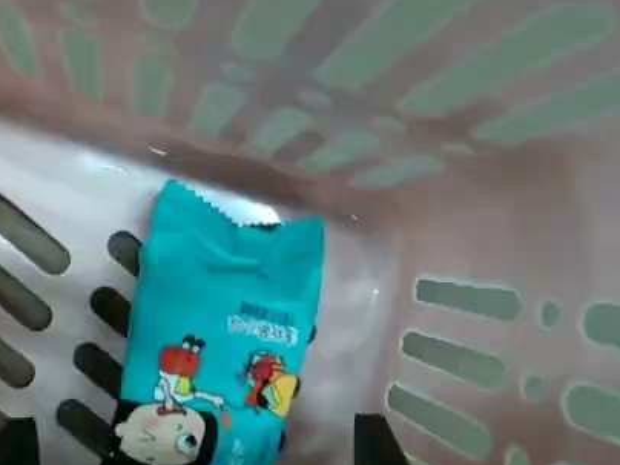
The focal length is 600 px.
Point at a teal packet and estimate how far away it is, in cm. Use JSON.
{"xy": [203, 384], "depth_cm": 15.2}
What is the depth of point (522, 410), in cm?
12.3
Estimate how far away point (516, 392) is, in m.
0.127
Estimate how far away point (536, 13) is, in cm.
7.4
